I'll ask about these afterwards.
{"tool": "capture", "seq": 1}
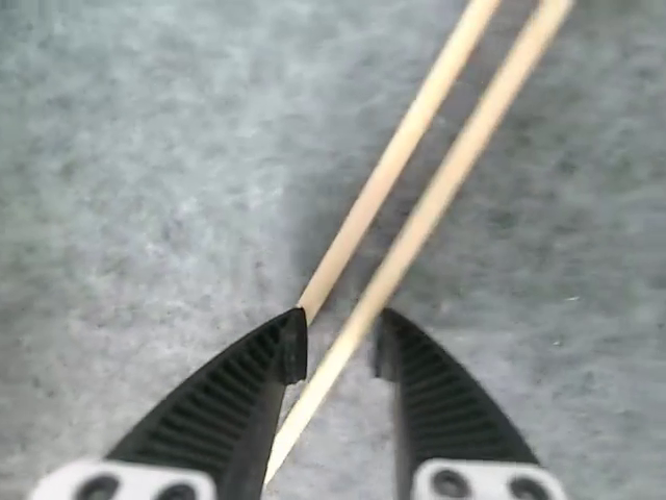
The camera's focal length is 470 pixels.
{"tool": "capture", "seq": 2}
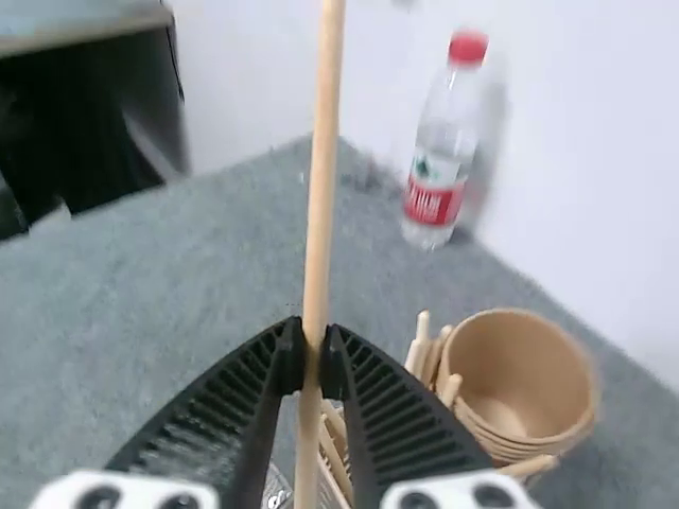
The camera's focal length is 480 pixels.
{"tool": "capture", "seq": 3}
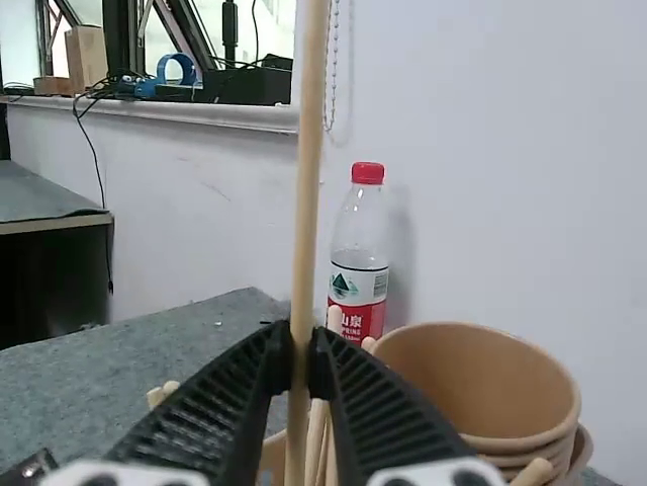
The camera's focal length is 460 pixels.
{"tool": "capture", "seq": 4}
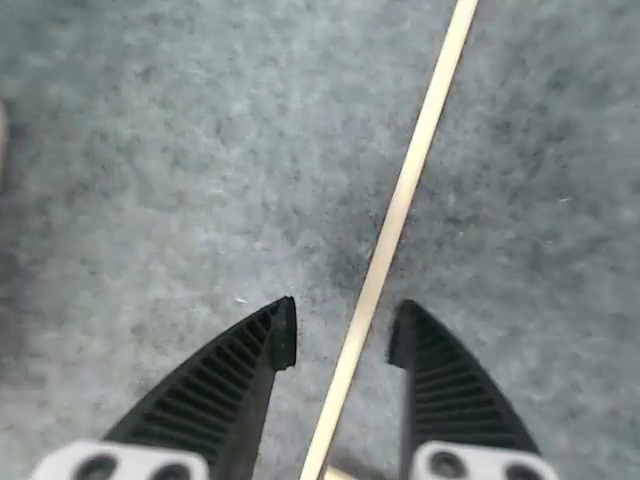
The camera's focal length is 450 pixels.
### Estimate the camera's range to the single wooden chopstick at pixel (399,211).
137 millimeters, roughly.

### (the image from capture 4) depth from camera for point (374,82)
Depth: 135 millimeters.

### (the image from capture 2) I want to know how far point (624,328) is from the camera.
463 millimeters or so.

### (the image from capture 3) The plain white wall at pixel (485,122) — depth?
About 399 millimeters.

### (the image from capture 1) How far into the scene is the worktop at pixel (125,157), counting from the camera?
120 millimeters or so.

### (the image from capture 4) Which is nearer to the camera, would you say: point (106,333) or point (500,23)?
Point (500,23), by the look of it.

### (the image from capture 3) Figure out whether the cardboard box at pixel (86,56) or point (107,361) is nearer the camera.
The nearer one is point (107,361).

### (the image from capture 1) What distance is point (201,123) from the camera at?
It's roughly 116 millimeters from the lens.

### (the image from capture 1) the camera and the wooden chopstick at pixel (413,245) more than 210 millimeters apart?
No

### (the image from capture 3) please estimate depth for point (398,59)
Roughly 453 millimeters.

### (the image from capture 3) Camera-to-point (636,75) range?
Approximately 317 millimeters.

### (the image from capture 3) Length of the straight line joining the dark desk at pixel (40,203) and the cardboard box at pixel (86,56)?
That's roughly 457 millimeters.

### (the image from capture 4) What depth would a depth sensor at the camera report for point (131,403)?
155 millimeters.

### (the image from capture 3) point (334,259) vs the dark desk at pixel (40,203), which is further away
That would be the dark desk at pixel (40,203).

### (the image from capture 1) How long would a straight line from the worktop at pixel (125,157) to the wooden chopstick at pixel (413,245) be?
Estimated: 76 millimeters.

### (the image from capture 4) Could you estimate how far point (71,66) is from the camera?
146 millimeters from the camera.

